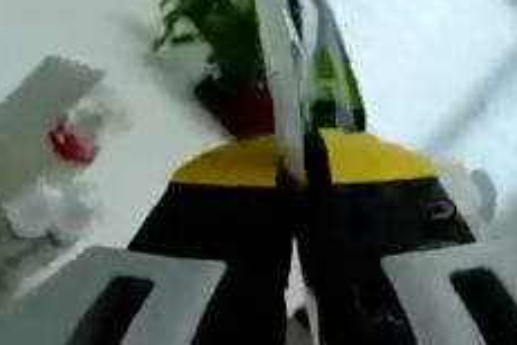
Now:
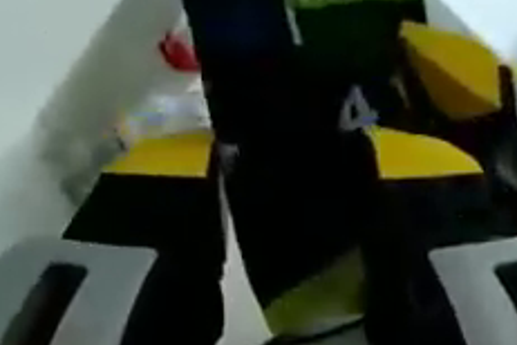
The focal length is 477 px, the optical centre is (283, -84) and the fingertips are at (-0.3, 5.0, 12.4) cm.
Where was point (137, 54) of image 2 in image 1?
[28, 139]
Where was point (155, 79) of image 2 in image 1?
[43, 166]
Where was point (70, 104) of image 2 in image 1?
out of view
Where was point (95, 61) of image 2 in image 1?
out of view
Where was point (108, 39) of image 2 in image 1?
[3, 118]
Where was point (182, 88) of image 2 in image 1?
[68, 178]
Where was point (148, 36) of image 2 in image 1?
[41, 124]
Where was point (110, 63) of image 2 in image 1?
[2, 143]
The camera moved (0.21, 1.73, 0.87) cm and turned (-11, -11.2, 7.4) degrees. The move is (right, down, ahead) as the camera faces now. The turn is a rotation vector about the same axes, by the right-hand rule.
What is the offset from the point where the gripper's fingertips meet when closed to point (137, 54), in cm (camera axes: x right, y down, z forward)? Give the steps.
Match in image 1: (28, 139)
Lens distortion: too large to triangulate
Estimated depth ≈ 28.3 cm
Right of the camera ≈ -9.2 cm
Down from the camera ≈ 8.8 cm
From the fingertips = (right, down, depth) − fingertips = (-9.2, 8.8, 28.3) − (-0.3, 5.0, 12.4) = (-8.9, 3.8, 15.9) cm
Between the fingers? no
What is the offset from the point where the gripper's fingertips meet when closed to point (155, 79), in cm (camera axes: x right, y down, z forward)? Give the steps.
Match in image 1: (43, 166)
Lens distortion: too large to triangulate
Estimated depth ≈ 30.0 cm
Right of the camera ≈ -8.6 cm
Down from the camera ≈ 11.0 cm
From the fingertips = (right, down, depth) − fingertips = (-8.6, 11.0, 30.0) − (-0.3, 5.0, 12.4) = (-8.3, 6.0, 17.6) cm
Between the fingers? no
